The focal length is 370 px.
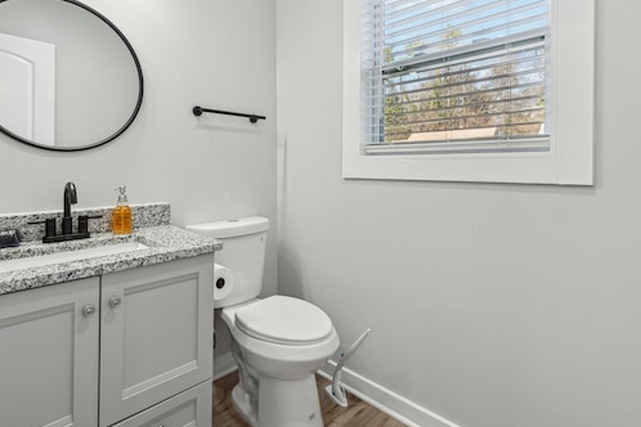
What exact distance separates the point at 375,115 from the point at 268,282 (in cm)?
117

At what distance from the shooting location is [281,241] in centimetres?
230

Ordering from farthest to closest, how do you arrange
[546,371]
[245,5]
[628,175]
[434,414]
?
[245,5] → [434,414] → [546,371] → [628,175]

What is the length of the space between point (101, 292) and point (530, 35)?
167 centimetres

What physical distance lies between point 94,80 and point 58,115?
208 millimetres

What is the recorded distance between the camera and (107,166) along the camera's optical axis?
5.11ft

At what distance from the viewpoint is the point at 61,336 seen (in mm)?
1052

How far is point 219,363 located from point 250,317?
63 cm

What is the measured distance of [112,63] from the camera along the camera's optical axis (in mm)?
1535

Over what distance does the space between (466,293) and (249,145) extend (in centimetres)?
134

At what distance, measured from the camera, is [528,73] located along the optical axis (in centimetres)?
135

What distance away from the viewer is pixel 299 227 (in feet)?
7.17

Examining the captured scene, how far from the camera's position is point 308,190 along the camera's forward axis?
211cm

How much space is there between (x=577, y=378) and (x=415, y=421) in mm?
707

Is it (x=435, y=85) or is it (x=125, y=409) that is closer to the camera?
(x=125, y=409)

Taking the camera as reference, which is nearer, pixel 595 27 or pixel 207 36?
pixel 595 27

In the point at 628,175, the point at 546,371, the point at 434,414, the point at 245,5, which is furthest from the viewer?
the point at 245,5

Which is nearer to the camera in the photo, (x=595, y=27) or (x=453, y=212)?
(x=595, y=27)

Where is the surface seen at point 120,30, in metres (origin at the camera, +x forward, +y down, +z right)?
(1.55, -0.81, -0.88)

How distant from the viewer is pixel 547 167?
1.30 m

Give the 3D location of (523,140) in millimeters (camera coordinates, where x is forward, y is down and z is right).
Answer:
(1369, -268, 734)

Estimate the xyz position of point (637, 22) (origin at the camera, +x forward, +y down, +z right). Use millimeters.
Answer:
(1116, -572, 943)

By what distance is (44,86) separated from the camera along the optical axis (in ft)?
4.50
